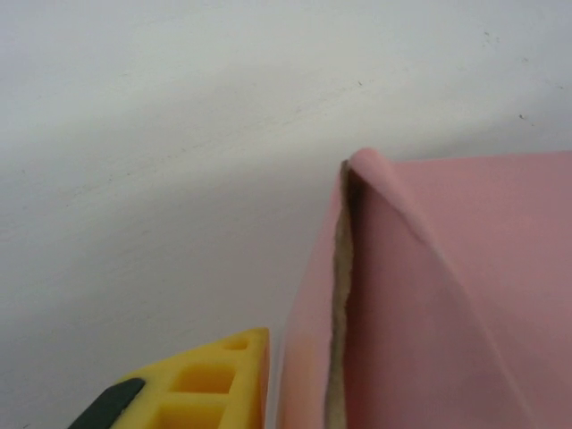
the depth at pixel x=97, y=160? 16.1 cm
How far off is pixel x=210, y=85 from whoever took this picture? 18.8 cm
how far away is pixel x=372, y=329 from pixel x=566, y=205 12.3 cm
Could you check if pixel x=205, y=118 is closer to the camera than 31 cm? Answer yes or no. yes
How far off is pixel x=148, y=77 from whoever took this picture? 18.7 cm
Which is further off, pixel x=372, y=329 or pixel x=373, y=189? pixel x=373, y=189
From pixel x=373, y=189, how far is pixel x=148, y=77? 13.2 cm
What's the depth to pixel x=566, y=205? 17.3 cm
